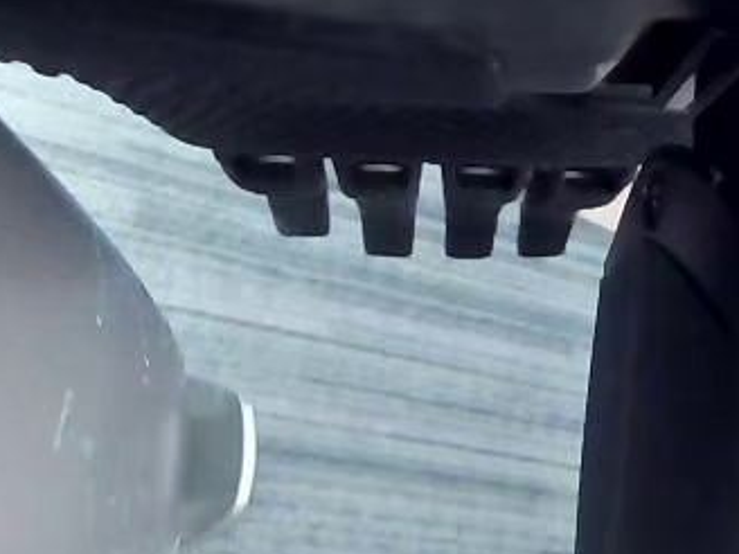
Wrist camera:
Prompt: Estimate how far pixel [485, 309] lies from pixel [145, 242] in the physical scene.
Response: 26.0 centimetres

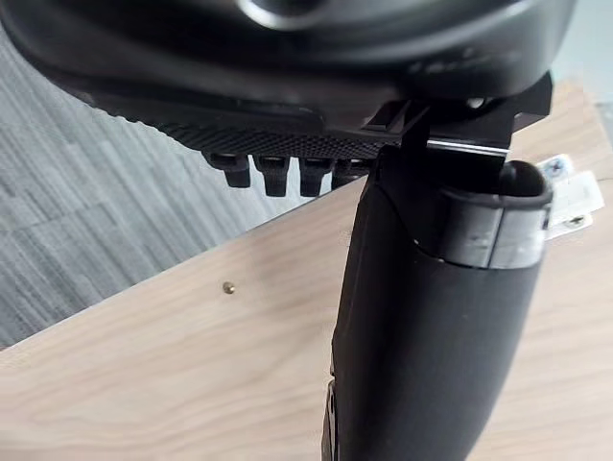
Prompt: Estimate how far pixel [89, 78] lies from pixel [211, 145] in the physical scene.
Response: 3.6 centimetres

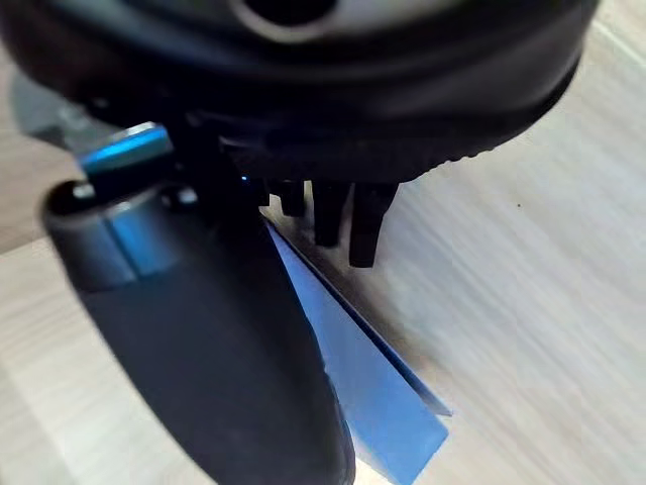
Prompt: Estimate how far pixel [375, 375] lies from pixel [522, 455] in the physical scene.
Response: 16.3 centimetres

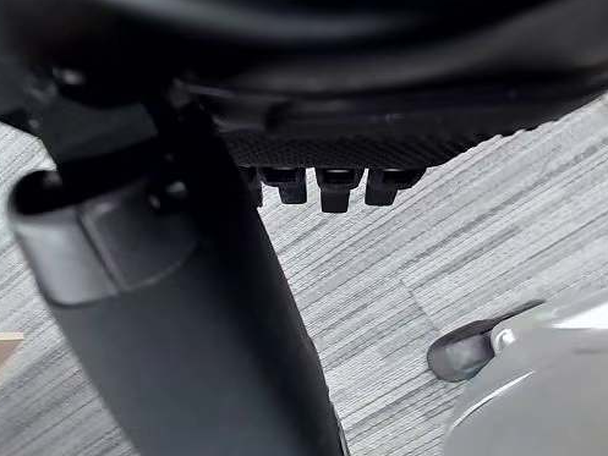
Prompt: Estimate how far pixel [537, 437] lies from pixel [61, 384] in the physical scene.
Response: 83.7 centimetres

